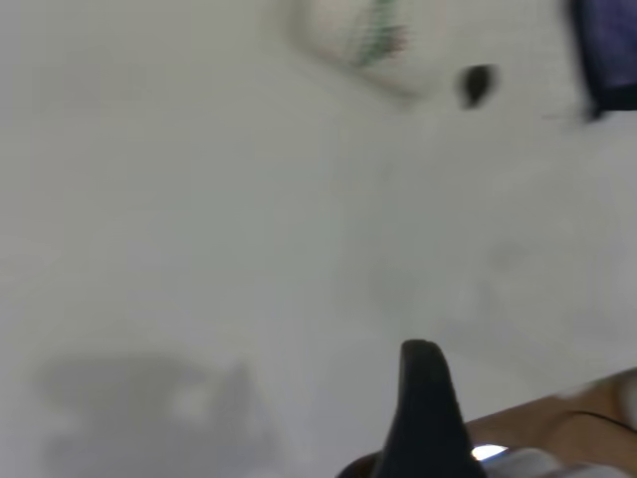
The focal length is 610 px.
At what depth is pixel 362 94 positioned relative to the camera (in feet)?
1.781

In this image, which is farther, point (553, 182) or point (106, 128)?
point (553, 182)

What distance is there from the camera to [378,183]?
53.2cm

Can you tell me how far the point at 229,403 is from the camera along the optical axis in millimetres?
473

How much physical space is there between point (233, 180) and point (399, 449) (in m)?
0.434

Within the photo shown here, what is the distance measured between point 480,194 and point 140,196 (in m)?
0.293

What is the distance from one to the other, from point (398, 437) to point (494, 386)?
46.3cm

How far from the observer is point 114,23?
50.6cm

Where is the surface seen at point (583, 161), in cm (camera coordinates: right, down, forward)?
(24.3, -8.0, 58.0)

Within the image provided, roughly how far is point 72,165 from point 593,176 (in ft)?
1.512

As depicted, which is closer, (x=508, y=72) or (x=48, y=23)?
(x=48, y=23)

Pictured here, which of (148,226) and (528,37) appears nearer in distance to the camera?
(148,226)

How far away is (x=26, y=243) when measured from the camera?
46.1cm

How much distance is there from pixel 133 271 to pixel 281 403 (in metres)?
0.155

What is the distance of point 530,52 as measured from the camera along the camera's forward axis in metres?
0.586

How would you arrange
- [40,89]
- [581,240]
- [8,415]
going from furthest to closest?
[581,240]
[40,89]
[8,415]

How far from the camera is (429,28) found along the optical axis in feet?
1.863

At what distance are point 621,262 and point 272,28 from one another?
0.383m

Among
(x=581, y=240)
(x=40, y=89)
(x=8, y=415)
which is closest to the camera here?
(x=8, y=415)

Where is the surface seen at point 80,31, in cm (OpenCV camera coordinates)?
(-19.9, -17.4, 49.9)

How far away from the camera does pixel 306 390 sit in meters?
0.488

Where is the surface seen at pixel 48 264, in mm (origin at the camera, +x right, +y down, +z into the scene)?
(-208, 14, 462)

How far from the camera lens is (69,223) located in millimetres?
471
